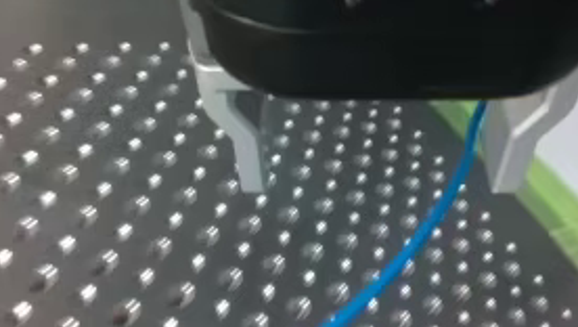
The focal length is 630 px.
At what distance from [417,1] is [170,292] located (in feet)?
0.559

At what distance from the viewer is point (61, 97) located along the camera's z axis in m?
0.268

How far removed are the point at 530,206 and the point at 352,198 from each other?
115 millimetres

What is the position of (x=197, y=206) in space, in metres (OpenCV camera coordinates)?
(-0.036, 0.017, 0.256)

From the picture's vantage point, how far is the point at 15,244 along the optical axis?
0.216 metres

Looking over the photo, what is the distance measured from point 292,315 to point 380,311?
40mm

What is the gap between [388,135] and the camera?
1.120 ft

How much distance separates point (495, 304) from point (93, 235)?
0.574ft

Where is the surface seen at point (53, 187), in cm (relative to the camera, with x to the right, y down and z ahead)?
(-8.5, 0.9, 23.6)

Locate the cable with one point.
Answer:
(413, 248)

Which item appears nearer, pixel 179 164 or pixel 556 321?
pixel 179 164

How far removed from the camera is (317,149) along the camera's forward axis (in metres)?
0.310

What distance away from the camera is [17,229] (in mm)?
219

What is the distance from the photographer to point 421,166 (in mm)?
334

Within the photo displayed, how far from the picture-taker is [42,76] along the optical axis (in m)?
0.272

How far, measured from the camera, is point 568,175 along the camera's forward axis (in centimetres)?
39.1

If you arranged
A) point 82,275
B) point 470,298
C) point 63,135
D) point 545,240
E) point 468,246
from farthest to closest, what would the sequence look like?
point 545,240
point 468,246
point 470,298
point 63,135
point 82,275

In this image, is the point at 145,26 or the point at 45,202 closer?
the point at 45,202
